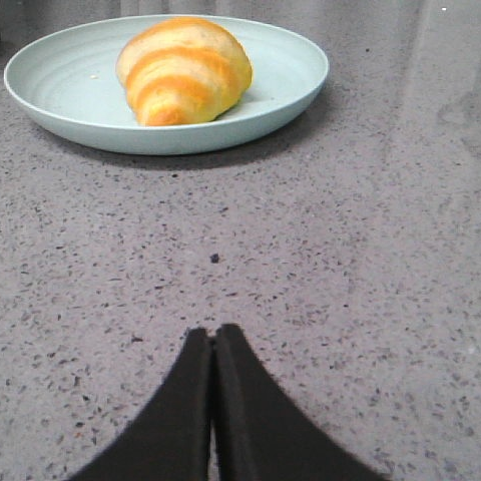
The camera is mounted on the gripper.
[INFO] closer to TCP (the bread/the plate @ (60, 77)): bread
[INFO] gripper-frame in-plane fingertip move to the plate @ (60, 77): 10.7 cm to the left, then 4.9 cm up
